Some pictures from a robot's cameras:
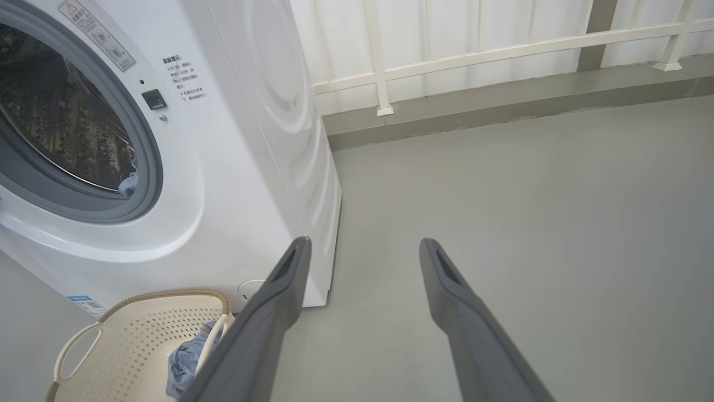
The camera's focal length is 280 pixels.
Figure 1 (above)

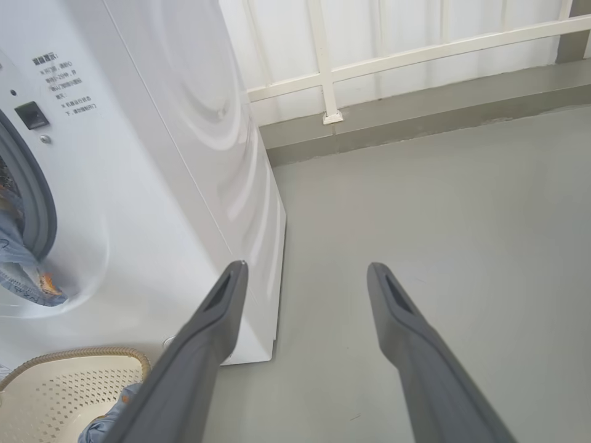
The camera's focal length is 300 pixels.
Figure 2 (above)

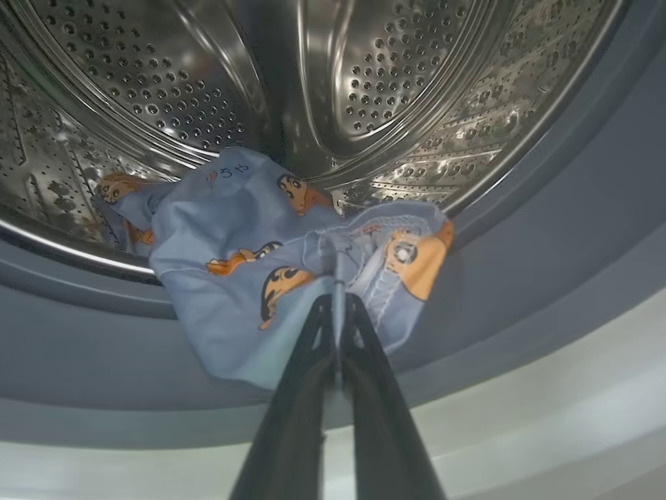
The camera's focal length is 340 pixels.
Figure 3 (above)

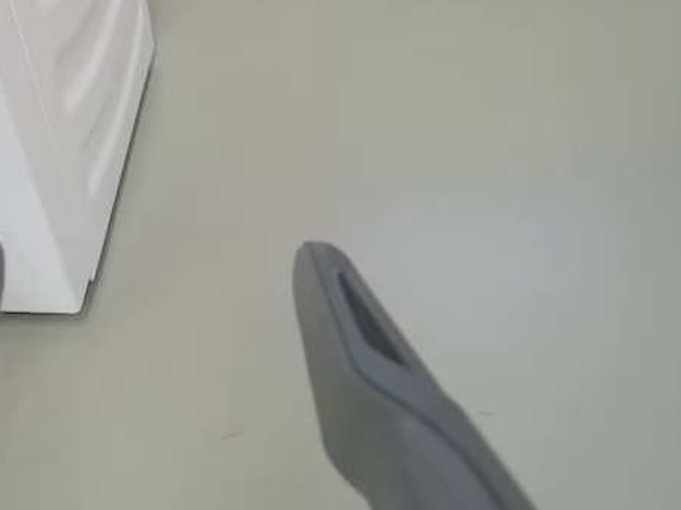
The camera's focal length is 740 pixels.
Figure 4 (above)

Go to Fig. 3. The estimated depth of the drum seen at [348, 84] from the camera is 13.7 inches.
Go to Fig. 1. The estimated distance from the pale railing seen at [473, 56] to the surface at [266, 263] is 41.0 inches.
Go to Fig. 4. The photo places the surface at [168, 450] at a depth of 21.2 inches.
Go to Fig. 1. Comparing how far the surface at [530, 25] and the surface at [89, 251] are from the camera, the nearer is the surface at [89, 251].
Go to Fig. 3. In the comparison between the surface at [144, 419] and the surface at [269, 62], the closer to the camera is the surface at [144, 419].
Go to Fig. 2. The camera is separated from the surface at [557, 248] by 21.6 inches.
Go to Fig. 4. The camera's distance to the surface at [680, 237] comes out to 26.9 inches.
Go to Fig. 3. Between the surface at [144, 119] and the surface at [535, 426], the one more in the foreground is the surface at [535, 426].
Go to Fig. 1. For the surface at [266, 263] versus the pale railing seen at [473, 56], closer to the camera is the surface at [266, 263].
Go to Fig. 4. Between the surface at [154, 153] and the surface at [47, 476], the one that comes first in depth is the surface at [47, 476].
